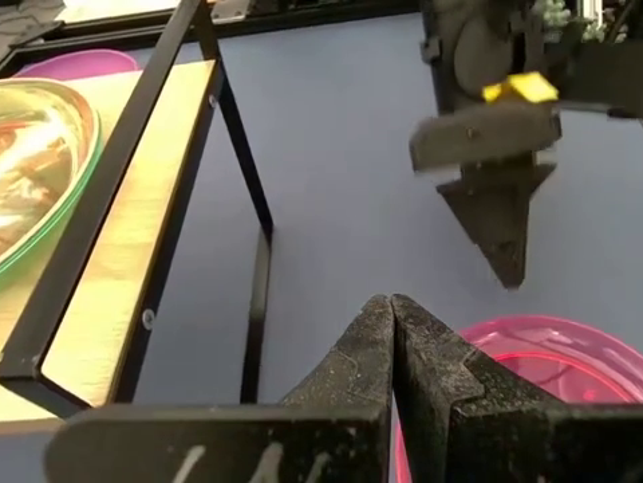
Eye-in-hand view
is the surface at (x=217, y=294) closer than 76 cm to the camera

yes

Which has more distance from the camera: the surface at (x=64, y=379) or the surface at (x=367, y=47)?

the surface at (x=367, y=47)

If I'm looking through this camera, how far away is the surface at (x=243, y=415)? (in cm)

about 3.6 cm

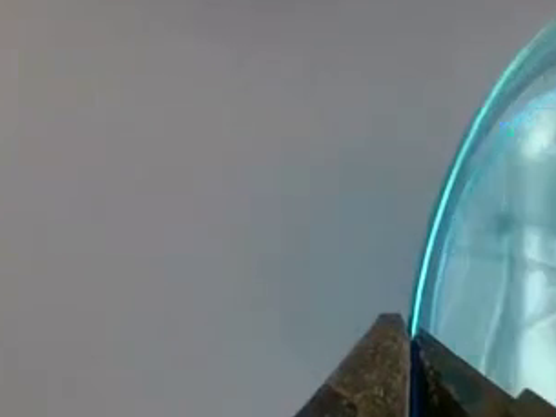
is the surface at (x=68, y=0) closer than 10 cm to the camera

no

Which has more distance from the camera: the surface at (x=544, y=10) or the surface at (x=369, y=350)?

the surface at (x=544, y=10)

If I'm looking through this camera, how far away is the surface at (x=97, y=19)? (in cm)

about 18.5 cm

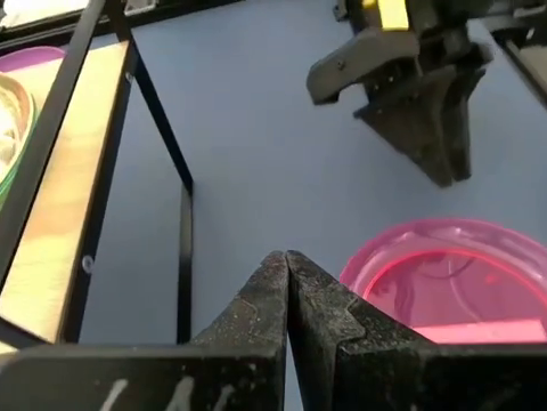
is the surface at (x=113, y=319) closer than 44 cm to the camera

yes

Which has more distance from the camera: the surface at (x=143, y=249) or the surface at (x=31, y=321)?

the surface at (x=143, y=249)

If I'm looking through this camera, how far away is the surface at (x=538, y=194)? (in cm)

about 27.9 cm

